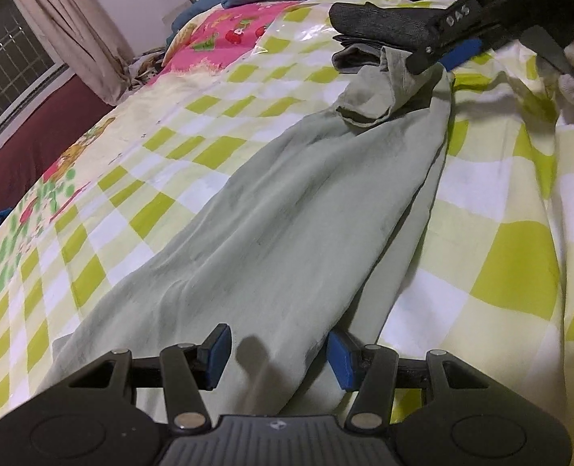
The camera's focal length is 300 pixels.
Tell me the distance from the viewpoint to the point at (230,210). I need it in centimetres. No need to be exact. 26 cm
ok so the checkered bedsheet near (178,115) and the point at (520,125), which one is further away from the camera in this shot the checkered bedsheet near (178,115)
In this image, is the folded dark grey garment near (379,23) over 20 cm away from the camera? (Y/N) Y
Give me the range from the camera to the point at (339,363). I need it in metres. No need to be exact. 0.12 m
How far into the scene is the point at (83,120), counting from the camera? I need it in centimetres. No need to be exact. 154 cm
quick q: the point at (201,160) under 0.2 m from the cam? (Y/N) N
